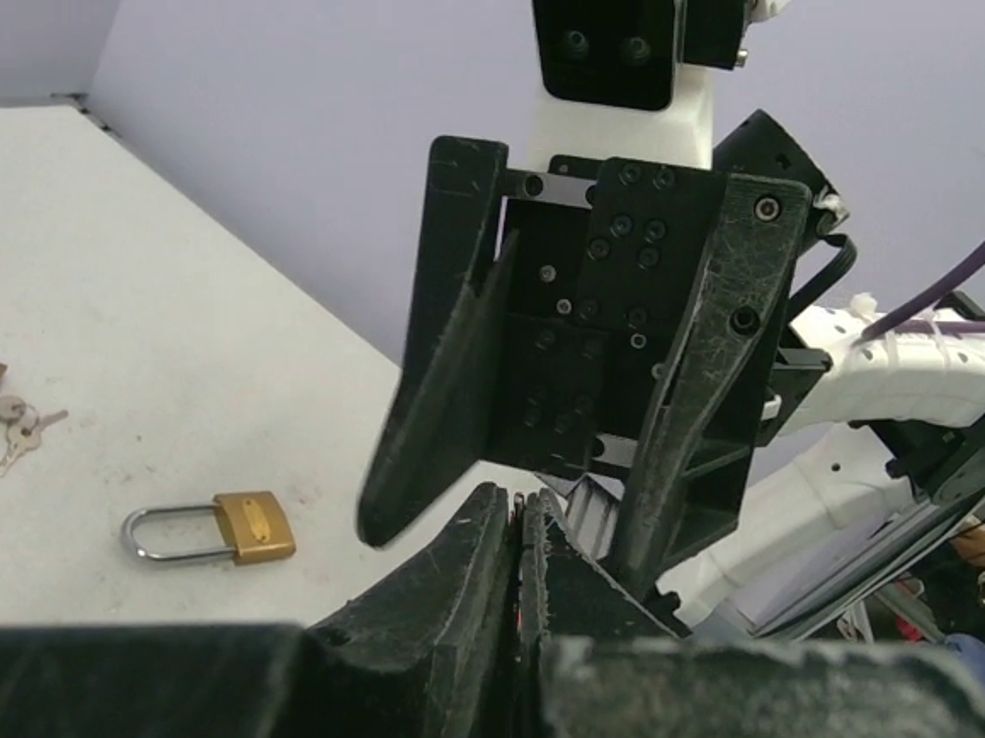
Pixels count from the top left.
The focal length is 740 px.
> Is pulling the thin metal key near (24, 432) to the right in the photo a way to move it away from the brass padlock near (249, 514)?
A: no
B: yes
A
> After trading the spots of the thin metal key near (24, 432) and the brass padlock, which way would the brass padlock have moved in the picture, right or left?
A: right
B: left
B
